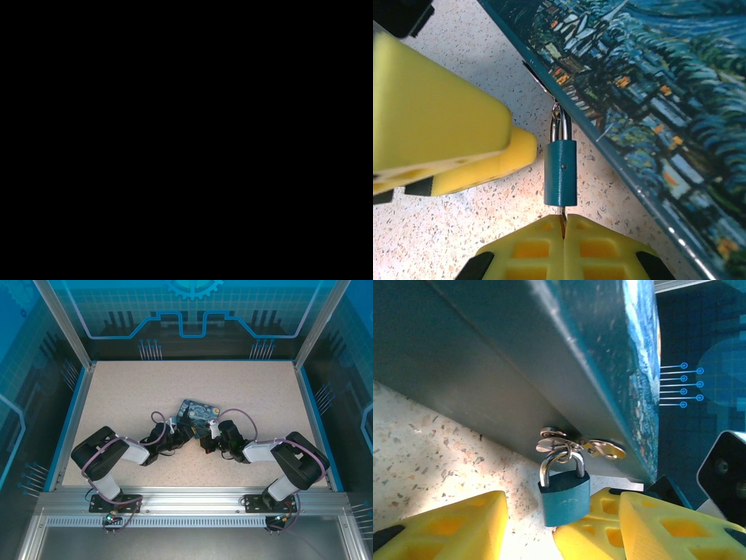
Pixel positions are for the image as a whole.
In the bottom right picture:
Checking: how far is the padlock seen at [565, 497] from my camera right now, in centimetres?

roughly 10.1 cm

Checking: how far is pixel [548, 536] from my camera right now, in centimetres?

roughly 18.3 cm

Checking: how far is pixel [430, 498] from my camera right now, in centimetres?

roughly 9.7 cm

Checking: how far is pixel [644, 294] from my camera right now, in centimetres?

roughly 10.7 cm

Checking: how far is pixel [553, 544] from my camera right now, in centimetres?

roughly 18.9 cm

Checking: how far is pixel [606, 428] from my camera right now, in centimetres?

roughly 7.4 cm

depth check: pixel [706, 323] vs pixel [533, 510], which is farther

pixel [706, 323]

